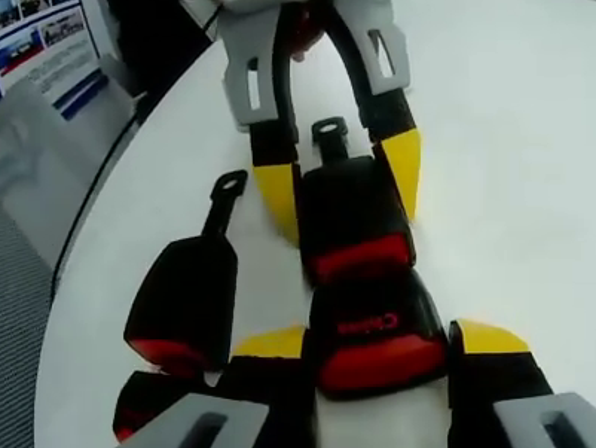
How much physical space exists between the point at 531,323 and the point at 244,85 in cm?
18.0

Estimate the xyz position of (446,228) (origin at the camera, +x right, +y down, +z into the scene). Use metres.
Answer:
(0.081, 0.004, 0.159)

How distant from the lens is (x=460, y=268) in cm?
14.0

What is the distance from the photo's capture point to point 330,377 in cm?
10.7

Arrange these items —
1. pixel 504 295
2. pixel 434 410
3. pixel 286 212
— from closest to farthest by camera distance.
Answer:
pixel 434 410 < pixel 504 295 < pixel 286 212

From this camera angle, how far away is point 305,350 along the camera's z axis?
0.096m

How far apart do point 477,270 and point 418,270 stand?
30 mm

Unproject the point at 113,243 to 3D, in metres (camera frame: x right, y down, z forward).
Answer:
(-0.169, 0.021, 0.248)

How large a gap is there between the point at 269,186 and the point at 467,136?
0.156 meters

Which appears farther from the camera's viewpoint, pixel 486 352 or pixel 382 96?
pixel 382 96

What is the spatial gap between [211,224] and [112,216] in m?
0.151

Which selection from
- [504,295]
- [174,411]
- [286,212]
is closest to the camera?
[174,411]

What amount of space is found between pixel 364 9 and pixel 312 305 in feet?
0.461

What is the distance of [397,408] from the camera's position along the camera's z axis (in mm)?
107

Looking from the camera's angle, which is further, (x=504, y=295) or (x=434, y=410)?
(x=504, y=295)

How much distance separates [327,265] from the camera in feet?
0.423

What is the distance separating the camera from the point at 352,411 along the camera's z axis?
0.369 feet

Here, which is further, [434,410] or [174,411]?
[434,410]

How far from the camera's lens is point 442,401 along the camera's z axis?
10.2 centimetres

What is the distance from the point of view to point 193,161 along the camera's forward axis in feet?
0.984

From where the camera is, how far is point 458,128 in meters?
0.216

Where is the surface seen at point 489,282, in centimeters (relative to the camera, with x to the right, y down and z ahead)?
(9.0, 3.0, 12.9)

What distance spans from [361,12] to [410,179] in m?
0.091
